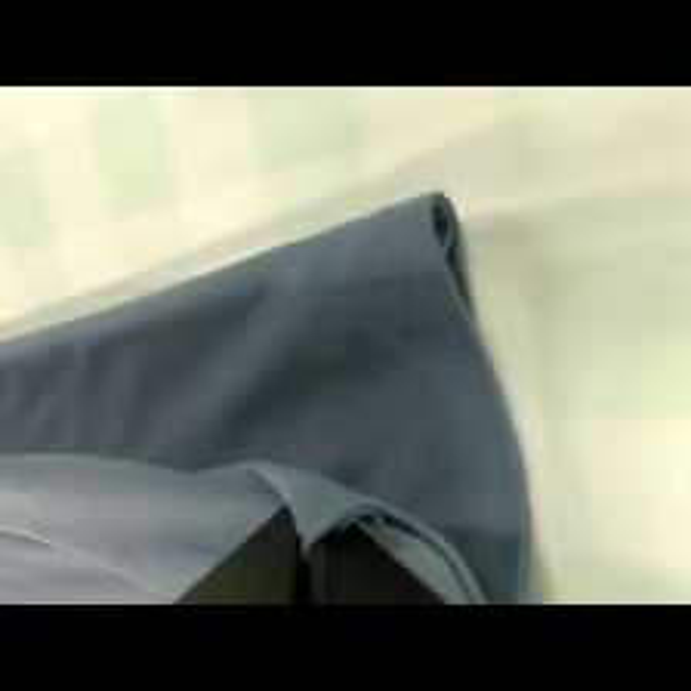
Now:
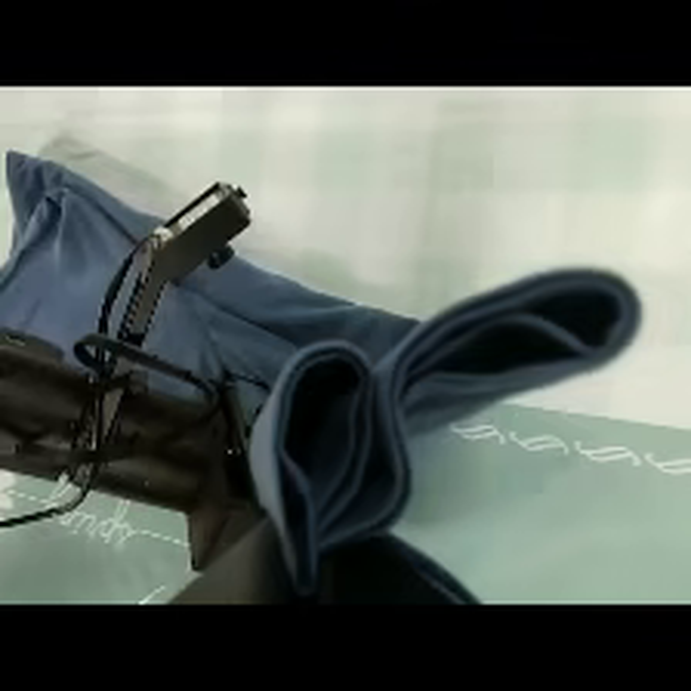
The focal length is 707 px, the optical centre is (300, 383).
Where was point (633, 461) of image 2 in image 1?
out of view
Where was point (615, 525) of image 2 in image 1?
out of view
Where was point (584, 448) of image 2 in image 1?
out of view
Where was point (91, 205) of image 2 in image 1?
out of view
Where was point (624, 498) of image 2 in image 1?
out of view
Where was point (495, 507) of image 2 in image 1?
out of view
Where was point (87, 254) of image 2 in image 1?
out of view
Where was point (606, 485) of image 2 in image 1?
out of view
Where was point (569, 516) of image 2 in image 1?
out of view
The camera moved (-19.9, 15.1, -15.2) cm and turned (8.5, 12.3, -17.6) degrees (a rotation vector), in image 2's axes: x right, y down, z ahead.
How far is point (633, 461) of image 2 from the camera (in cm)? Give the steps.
Same point in image 1: out of view, so can't triangulate
Depth ≈ 37.8 cm
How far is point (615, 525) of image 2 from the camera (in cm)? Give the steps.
Same point in image 1: out of view, so can't triangulate
Depth ≈ 38.2 cm
